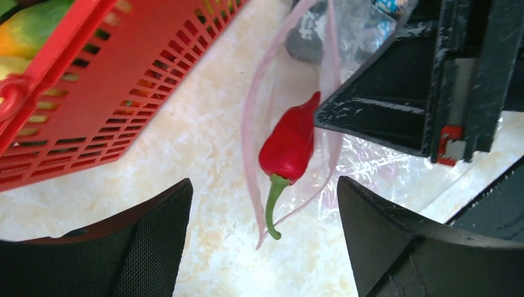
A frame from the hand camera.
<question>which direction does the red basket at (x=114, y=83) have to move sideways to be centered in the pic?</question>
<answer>right</answer>
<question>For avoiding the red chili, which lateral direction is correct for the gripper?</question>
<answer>left</answer>
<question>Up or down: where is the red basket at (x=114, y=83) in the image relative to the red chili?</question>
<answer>up</answer>
